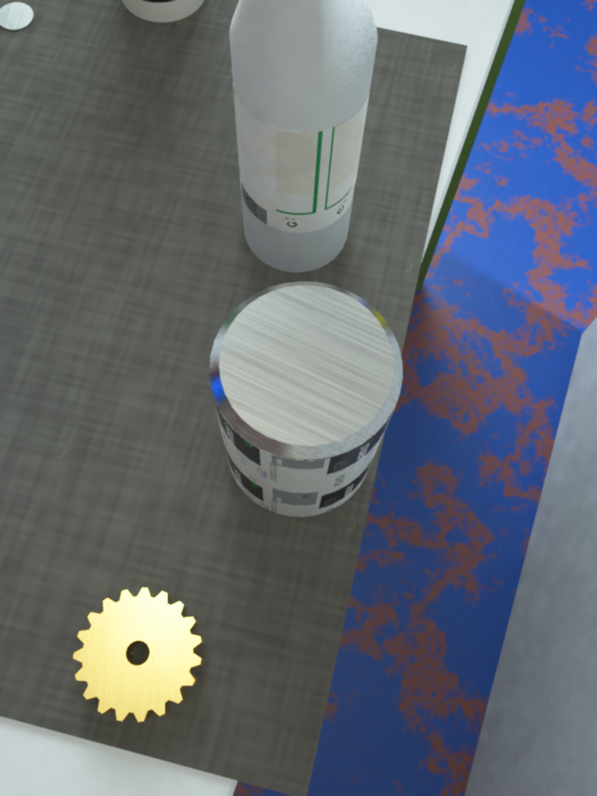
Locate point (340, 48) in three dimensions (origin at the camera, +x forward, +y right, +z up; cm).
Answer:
(28.5, 1.6, 13.2)

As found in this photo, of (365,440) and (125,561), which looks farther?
(125,561)

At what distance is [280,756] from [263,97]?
283 mm

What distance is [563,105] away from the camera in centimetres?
150.7

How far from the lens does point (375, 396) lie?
0.279m

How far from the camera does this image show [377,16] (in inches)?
19.50

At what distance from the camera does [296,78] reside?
290 mm

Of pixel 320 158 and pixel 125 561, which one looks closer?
pixel 320 158

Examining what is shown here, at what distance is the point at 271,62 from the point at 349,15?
0.033m

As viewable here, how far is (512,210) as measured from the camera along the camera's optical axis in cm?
141.5

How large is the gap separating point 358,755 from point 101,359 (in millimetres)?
883

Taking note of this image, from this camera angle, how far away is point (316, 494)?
32.8 cm

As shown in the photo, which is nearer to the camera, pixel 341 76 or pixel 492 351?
pixel 341 76

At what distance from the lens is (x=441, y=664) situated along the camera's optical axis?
44.29 inches

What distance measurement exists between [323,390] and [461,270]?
1147mm

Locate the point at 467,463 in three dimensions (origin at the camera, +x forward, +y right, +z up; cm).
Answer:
(123.7, 27.8, -10.8)

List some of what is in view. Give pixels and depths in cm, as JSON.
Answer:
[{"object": "gear", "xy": [118, 665], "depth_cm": 33.3}, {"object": "coin", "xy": [15, 16], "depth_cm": 48.2}]

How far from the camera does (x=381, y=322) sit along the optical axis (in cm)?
29.2
